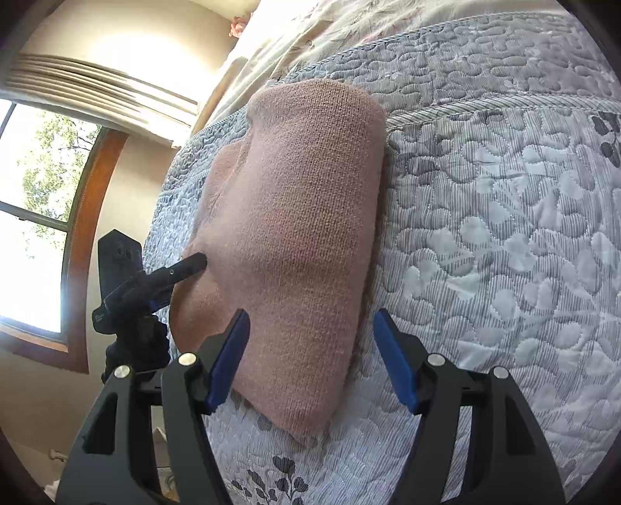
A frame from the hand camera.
What's the spatial distance between the point at 473,226 and the sweater @ 295,240, in m?
=> 0.12 meters.
Distance from camera to the sweater @ 295,240: does it exceed 0.2 meters? Reply YES or NO.
=> NO.
Depth check: is the dark glove @ 136,341 in front of the point at 493,188 from the camera's point of view? Reply YES or NO.
=> NO.
